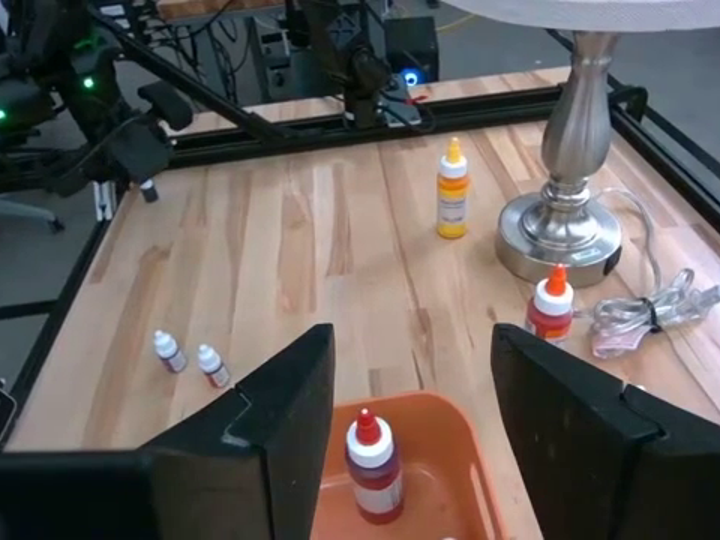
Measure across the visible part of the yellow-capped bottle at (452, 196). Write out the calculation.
Actual size ≈ 11.2 cm
Opposite edges: (451, 238), (455, 139)
Size in pixels = √((455 − 451)² + (238 − 139)²) = 99 px
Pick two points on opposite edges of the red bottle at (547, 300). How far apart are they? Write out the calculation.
Actual size ≈ 2.8 cm
Opposite edges: (534, 296), (571, 308)
Size in pixels = √((571 − 534)² + (308 − 296)²) = 39 px
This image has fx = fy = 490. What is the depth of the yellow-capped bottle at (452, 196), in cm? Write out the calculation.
Depth = focal length × actual size / size in pixels = 490 × 11.2 / 99 = 55.4 cm
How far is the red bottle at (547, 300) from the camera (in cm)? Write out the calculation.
Depth = focal length × actual size / size in pixels = 490 × 2.8 / 39 = 35.2 cm
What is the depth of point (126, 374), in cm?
46.3
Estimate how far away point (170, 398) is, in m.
0.439
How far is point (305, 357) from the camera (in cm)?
8.7
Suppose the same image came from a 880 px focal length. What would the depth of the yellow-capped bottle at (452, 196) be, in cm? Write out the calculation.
Depth = focal length × actual size / size in pixels = 880 × 11.2 / 99 = 99.6 cm
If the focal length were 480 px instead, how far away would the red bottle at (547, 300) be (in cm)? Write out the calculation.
Depth = focal length × actual size / size in pixels = 480 × 2.8 / 39 = 34.5 cm
